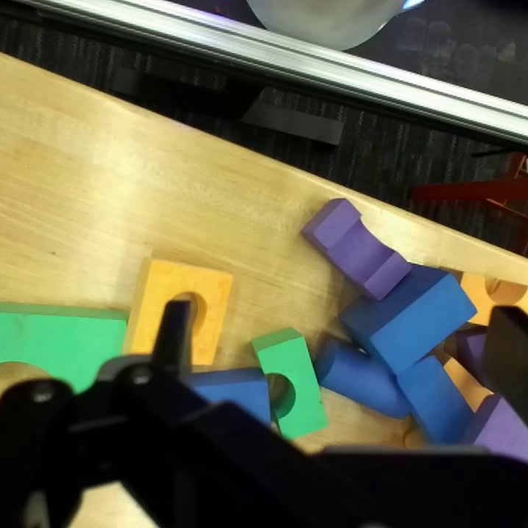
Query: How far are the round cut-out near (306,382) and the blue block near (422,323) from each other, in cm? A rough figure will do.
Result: 10 centimetres
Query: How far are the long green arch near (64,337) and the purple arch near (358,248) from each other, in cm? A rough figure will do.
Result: 23 centimetres
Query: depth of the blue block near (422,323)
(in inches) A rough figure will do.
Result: 15 inches
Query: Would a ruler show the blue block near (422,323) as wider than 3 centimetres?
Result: yes
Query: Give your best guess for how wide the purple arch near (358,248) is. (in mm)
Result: 38 millimetres
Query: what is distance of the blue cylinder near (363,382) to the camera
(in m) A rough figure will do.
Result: 0.42 metres
